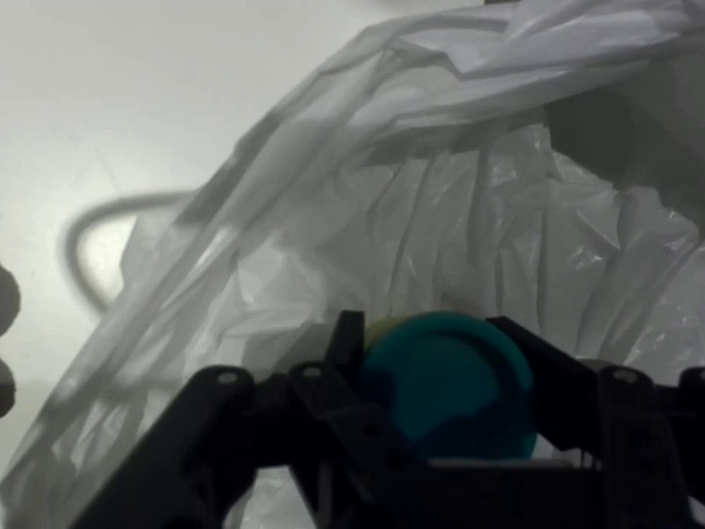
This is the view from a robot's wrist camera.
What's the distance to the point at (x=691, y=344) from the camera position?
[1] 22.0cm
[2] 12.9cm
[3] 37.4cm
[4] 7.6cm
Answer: 1
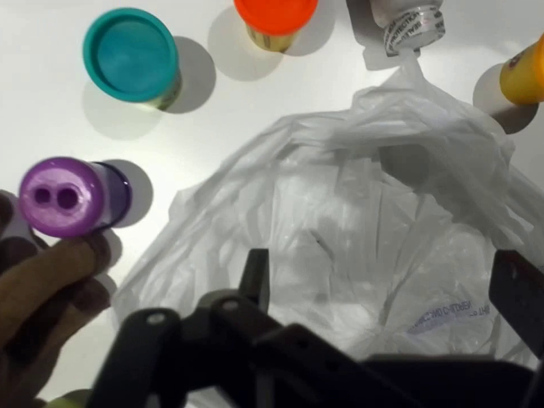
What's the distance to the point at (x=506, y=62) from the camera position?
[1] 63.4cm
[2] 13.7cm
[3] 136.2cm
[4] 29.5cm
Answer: 4
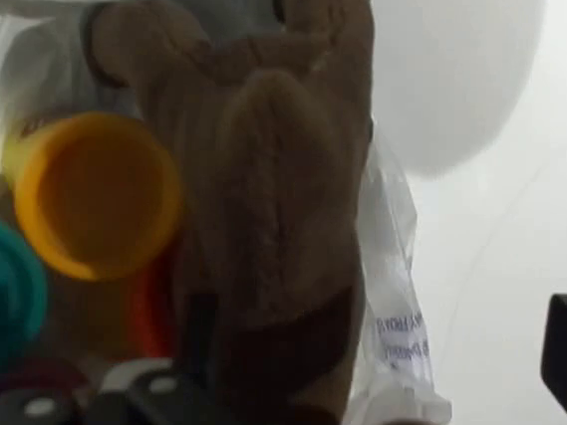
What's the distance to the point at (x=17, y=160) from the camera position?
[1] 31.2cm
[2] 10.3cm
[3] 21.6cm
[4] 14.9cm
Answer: 3
